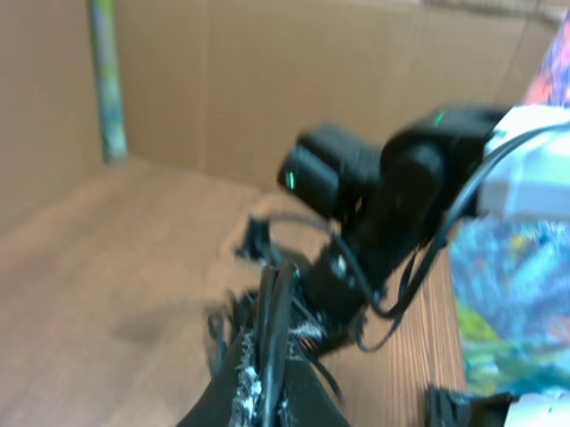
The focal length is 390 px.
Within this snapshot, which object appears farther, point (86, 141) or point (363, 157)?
point (86, 141)

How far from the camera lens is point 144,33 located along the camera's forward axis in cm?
79.1

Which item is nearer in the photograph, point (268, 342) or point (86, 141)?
point (268, 342)

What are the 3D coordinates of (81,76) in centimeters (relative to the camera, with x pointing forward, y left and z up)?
(76.2, 41.2, 27.7)

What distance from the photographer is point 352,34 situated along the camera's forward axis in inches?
27.30

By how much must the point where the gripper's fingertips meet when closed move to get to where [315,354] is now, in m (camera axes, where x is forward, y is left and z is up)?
(0.284, -0.033, -0.104)

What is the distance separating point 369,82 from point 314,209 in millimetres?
482

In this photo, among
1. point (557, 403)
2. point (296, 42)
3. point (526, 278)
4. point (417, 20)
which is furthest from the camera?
point (526, 278)

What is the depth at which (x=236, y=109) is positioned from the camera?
0.827 meters

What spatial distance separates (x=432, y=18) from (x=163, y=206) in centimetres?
61.2

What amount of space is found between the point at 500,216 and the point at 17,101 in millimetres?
734

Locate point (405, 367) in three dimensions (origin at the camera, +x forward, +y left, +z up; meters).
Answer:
(0.564, -0.175, -0.224)

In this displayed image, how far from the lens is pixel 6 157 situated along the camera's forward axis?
0.642 metres

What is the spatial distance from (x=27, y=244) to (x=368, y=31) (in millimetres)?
705

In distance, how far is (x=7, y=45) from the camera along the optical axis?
1.950 feet

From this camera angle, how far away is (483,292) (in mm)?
922

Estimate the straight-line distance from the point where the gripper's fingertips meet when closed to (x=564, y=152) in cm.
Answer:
20.3

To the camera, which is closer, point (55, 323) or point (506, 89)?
point (55, 323)

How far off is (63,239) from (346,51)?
615 millimetres

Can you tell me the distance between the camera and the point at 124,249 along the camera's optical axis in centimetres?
68.0

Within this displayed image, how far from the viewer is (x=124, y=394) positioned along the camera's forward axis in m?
0.468

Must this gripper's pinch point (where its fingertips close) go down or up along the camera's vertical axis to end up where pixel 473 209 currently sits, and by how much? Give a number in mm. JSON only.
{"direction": "up", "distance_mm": 36}

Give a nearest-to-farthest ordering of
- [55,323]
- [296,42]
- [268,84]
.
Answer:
[55,323]
[296,42]
[268,84]

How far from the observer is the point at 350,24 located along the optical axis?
0.685 metres

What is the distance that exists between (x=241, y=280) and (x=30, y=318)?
0.316 m

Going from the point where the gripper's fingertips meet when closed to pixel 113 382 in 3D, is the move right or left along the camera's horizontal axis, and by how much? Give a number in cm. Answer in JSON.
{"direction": "left", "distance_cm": 21.3}

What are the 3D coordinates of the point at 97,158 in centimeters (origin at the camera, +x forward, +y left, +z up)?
(87.7, 43.4, 12.8)
